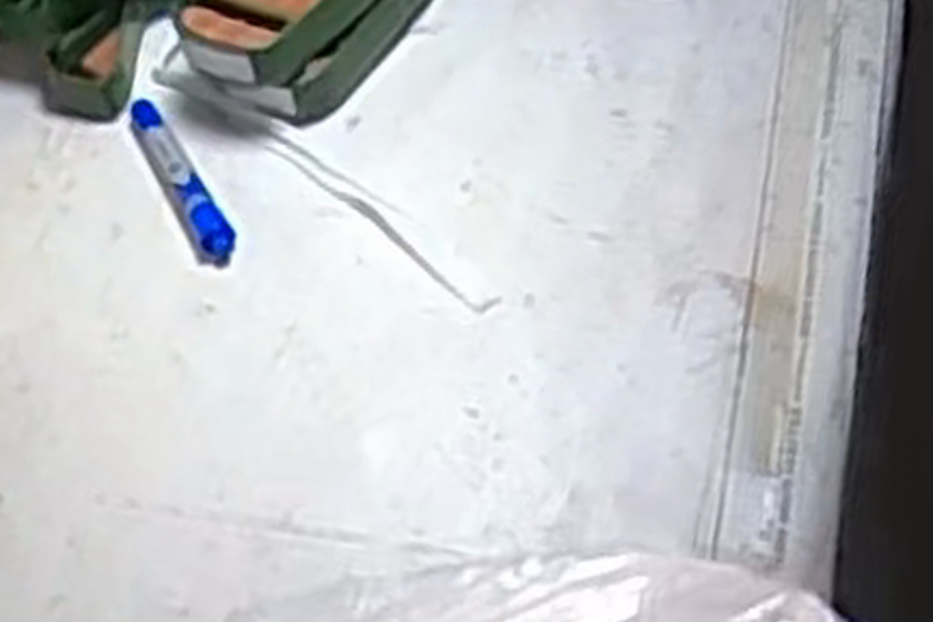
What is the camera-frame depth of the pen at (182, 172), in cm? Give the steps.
Edge pixels: (139, 98), (227, 266)
True span parallel to the image plane ≈ 10.9 cm
Span in the image = sqrt((227 - 139)^2 + (266 - 98)^2) = 190 px
Focal length ≈ 1710 px
Depth = focal length * true span / span in the image = 1710 * 10.9 / 190 = 98.1 cm
